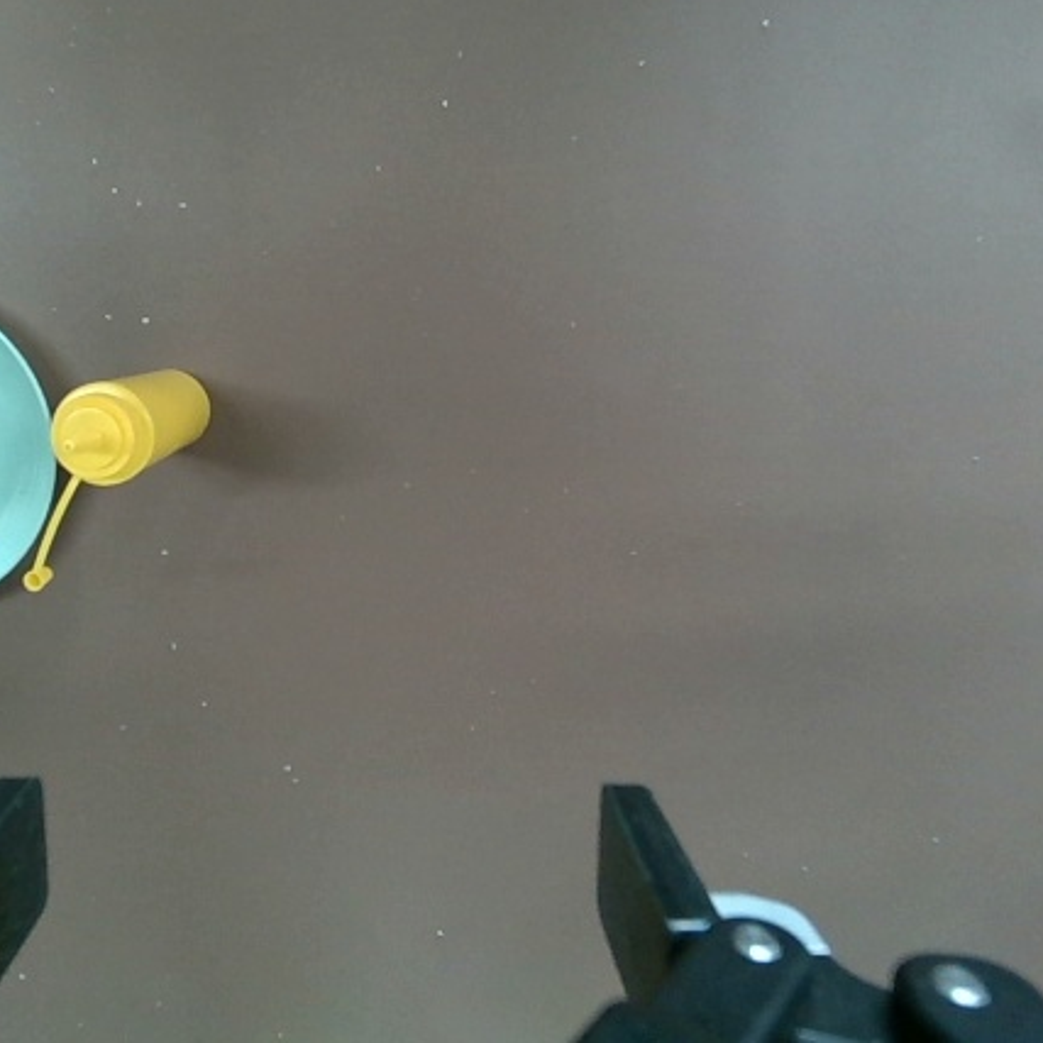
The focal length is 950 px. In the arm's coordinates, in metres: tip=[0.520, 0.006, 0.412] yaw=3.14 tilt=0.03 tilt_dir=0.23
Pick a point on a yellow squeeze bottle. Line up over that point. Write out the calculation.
Yellow squeeze bottle: pixel (133, 421)
Going straight down, the gripper lands at: (392, 476)
Gap right in the picture ≈ -0.112 m
Gap up in the picture ≈ 0.046 m
Picture right, in the arm's axes = (cos(yaw), sin(yaw)) = (cos(3.14), sin(3.14)) = (-1.000, 0.002)
Picture up, in the arm's axes = (-sin(yaw), cos(yaw)) = (-0.002, -1.000)
Move = gap right × picture right + gap up × picture up = -0.112 × (-1.000, 0.002) + 0.046 × (-0.002, -1.000) = (0.112, -0.046) m
Target = tip + move = (0.520, 0.006) + (0.112, -0.046) = (0.632, -0.040) m
Distance to move = √(0.112² + (-0.046)²) = 0.121 m
Lined up before the move (within 0.02 m)? 0.121 ≥ 0.02, so no
